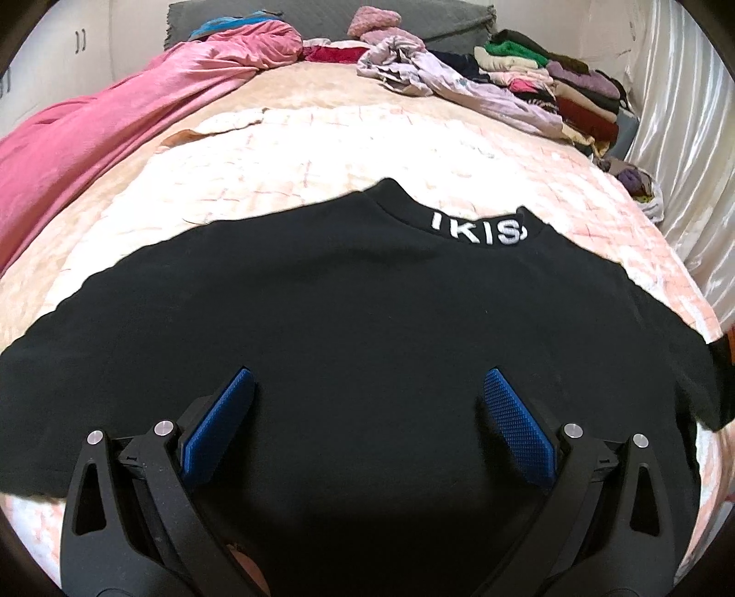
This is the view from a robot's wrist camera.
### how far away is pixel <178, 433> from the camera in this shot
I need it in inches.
2.5 in

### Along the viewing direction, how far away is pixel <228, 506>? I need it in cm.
7.8 cm

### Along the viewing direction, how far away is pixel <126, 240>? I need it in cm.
16.9 cm

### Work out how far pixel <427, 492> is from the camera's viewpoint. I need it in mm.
91 mm

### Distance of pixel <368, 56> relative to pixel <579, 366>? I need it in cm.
102.6 cm

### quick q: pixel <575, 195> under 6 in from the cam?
nope

